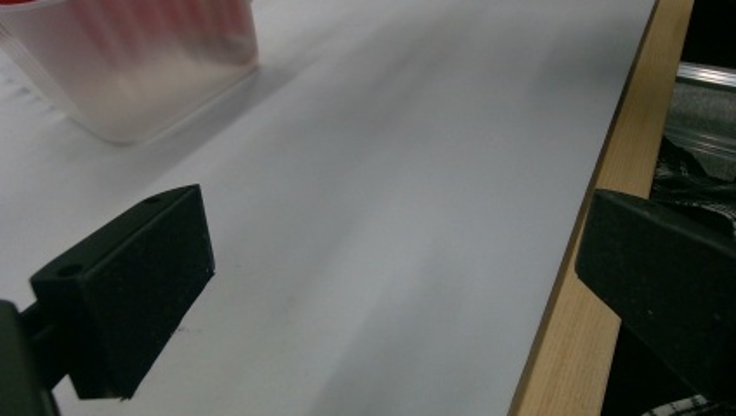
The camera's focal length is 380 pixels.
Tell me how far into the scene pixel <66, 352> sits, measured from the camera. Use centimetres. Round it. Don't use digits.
six centimetres

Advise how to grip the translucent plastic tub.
Gently, without squeezing its thin walls

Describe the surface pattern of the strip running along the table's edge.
Light wood grain

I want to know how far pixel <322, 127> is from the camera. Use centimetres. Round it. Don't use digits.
twenty-five centimetres

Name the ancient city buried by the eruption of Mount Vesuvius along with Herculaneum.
Pompeii

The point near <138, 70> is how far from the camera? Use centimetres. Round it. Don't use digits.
twenty-two centimetres

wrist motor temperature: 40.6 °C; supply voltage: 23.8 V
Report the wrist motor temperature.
The wrist motor temperature is 40.6 °C.

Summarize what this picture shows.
Two dark gripper fingers are held over a white tabletop with a wooden edge, with a translucent plastic tub with red in it or behind it at the upper left.

